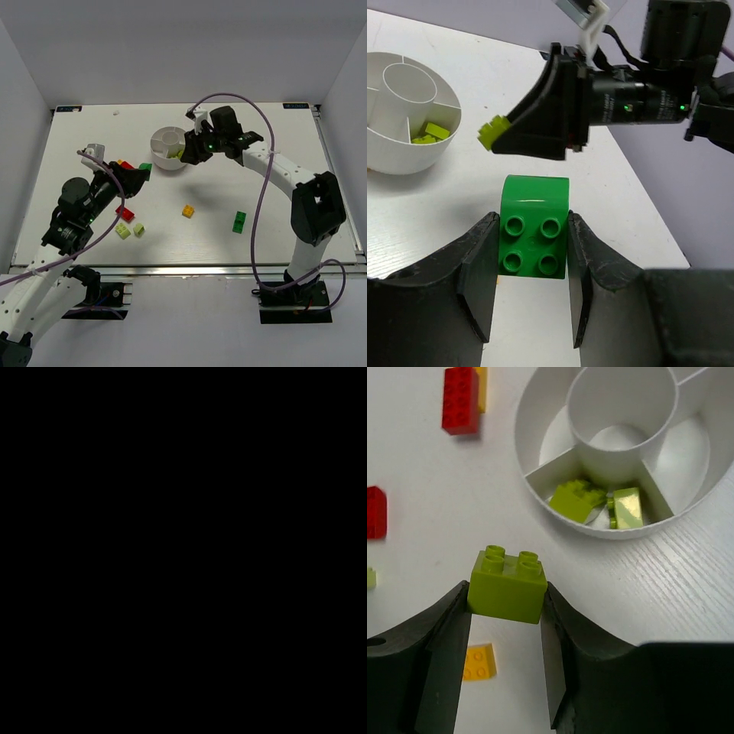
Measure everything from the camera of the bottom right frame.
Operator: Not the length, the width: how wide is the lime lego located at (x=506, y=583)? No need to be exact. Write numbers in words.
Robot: Three centimetres
